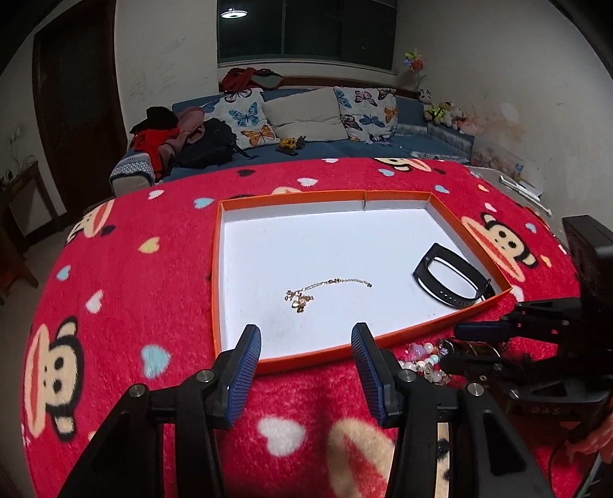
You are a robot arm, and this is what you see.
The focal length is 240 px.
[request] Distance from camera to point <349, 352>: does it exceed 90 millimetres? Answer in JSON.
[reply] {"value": true}
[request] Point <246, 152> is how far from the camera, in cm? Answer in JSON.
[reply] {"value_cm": 136.9}
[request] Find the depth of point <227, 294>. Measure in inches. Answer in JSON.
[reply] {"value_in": 8.0}
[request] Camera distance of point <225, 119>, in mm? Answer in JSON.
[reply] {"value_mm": 1356}
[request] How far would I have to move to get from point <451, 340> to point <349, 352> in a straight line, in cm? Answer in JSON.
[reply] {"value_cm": 10.6}
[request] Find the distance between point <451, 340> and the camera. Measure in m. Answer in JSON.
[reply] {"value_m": 0.180}
